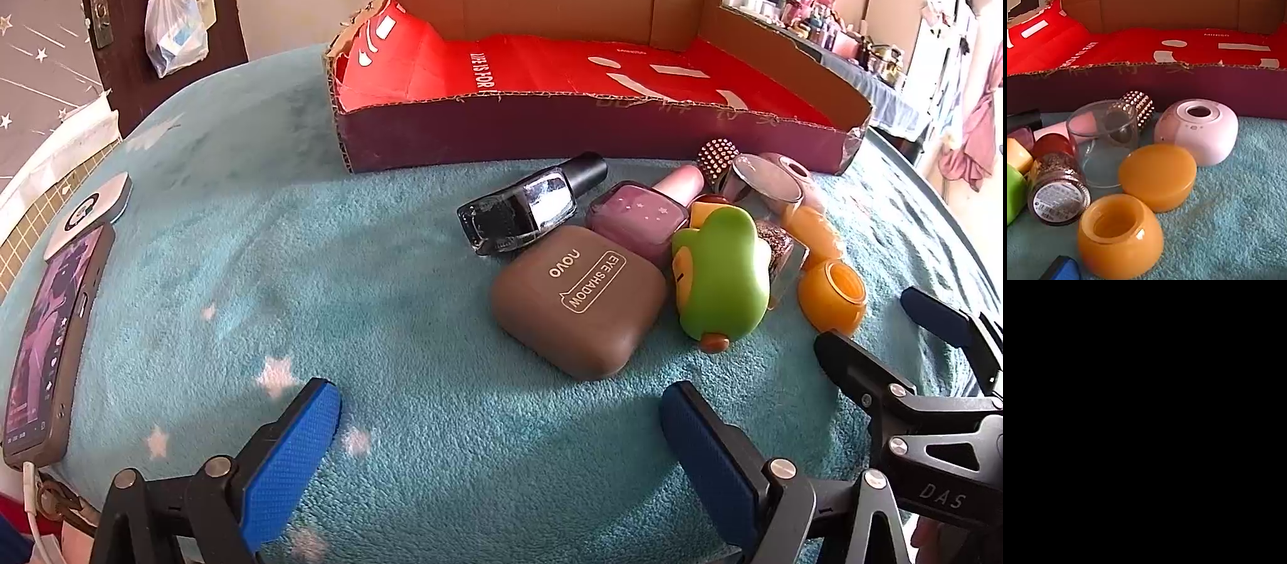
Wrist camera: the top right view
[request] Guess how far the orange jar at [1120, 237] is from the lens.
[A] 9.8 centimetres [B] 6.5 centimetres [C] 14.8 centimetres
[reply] A
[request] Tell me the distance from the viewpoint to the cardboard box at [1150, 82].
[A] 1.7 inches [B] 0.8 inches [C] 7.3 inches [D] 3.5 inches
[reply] C
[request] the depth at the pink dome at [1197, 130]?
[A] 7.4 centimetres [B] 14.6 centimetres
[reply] B
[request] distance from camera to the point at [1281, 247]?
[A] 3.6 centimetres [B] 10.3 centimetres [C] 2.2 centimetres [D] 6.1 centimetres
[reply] B
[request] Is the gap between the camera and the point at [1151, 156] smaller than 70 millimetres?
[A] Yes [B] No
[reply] B
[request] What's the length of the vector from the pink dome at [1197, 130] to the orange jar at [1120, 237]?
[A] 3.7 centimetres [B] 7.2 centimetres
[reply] B
